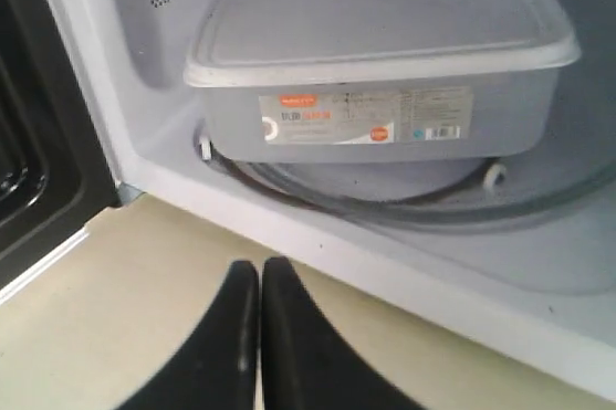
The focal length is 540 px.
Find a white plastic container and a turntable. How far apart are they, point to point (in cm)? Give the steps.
White plastic container: pixel (373, 33), depth ~ 27.5 cm
Turntable: pixel (528, 200), depth ~ 26.9 cm
Gap across the image ~ 11.2 cm
Depth gap = 27.5 - 26.9 = 0.6 cm
Total distance = sqrt(gap across the image**2 + depth gap**2) = sqrt(11.2**2 + 0.6**2) = 11.2 cm
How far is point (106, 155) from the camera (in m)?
0.332
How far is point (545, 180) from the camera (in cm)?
27.4
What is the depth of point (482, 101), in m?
0.256
